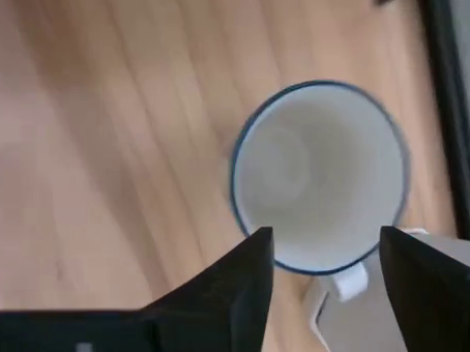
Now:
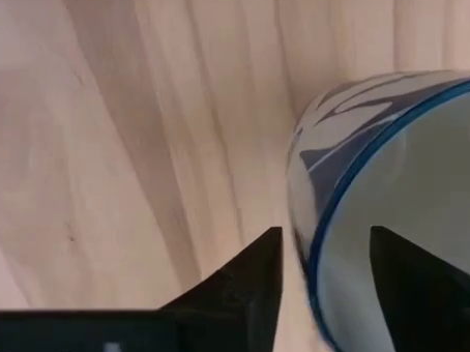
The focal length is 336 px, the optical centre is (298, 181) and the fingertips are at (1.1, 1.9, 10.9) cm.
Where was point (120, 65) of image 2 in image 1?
[92, 132]
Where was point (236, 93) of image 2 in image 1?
[180, 142]
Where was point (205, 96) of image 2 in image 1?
[158, 147]
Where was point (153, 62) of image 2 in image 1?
[117, 126]
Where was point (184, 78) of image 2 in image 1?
[141, 134]
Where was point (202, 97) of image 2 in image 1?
[155, 148]
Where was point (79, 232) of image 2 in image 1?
[65, 269]
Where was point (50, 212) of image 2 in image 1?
[41, 255]
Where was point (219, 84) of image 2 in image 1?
[167, 138]
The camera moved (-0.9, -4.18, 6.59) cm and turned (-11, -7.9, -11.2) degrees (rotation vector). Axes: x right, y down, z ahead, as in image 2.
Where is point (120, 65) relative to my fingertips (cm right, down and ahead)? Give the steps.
Match in image 1: (92, 132)
Lens distortion: small
Corrected for the turn = (92, 132) rotated by (11, 7.9, 11.2) degrees = (160, 35)
Disparity in x = 160 - 120 = 40 px
Pixels from centre = 160 - 298 = -138 px
Depth = (focal length * move right - pixels from centre * move ahead) / disparity = (336 * (-0.9) - (-138) * 6.59) / 40 = (-302.4 - (-909.42)) / 40 = 607.02 / 40 = 15.2 cm
Right of the camera = (x - centre x) * depth / focal length = (120 - 298) * 15.2 / 336 = -8.1 cm
Down from the camera = (y - centre y) * depth / focal length = (65 - 181) * 15.2 / 336 = -5.2 cm
From the fingertips = (right, down, depth) - fingertips = (-8.1, -5.2, 15.2) - (1.1, 1.9, 10.9) = (-9.2, -7.1, 4.3) cm
Is that point where the fingertips would close? no
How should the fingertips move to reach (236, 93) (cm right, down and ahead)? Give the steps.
Match in image 1: (180, 142)
Lens distortion: small
Corrected for the turn = (180, 142) rotated by (11, 7.9, 11.2) degrees = (242, 59)
Disparity in y = 59 - 93 = -34 px
Pixels from centre = 59 - 181 = -122 px
Depth = (focal length * move down - pixels from centre * move ahead) / disparity = (336 * (-4.18) - (-122) * 6.59) / (-34) = (-1404.48 - (-803.98)) / (-34) = -600.5 / (-34) = 17.7 cm
Right of the camera = (x - centre x) * depth / focal length = (236 - 298) * 17.7 / 336 = -3.3 cm
Down from the camera = (y - centre y) * depth / focal length = (93 - 181) * 17.7 / 336 = -4.6 cm
From the fingertips = (right, down, depth) - fingertips = (-3.3, -4.6, 17.7) - (1.1, 1.9, 10.9) = (-4.4, -6.5, 6.8) cm
Is that point where the fingertips would close? no
